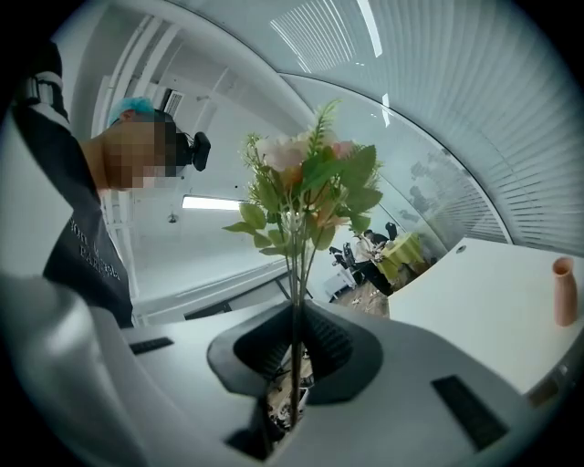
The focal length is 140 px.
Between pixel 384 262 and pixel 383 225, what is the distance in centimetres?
206.9

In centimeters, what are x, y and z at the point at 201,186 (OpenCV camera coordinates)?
(-152.2, -73.6, 194.7)

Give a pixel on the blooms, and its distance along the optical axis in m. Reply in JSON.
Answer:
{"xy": [306, 181], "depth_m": 0.107}

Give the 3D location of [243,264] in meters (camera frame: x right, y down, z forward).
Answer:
(-1.124, 0.736, 2.880)

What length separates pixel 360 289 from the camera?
336.6 centimetres

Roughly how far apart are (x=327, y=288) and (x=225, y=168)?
416.5 centimetres

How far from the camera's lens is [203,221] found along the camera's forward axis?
2.404 meters

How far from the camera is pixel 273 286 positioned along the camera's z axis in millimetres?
3393

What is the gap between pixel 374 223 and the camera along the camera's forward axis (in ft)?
11.682

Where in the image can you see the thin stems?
[295, 300]

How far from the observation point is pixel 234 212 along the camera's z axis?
2.808m

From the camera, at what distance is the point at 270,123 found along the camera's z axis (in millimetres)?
1869

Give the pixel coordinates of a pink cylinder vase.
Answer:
(565, 290)

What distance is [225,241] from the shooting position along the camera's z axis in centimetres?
299.1

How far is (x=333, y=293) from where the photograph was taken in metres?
4.038

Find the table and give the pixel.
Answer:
(484, 310)

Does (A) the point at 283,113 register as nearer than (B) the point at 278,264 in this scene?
Yes

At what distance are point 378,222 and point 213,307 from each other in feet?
14.484

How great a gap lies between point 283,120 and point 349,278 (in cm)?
428.5

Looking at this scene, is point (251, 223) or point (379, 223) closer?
point (251, 223)

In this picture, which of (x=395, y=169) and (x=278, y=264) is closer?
(x=395, y=169)
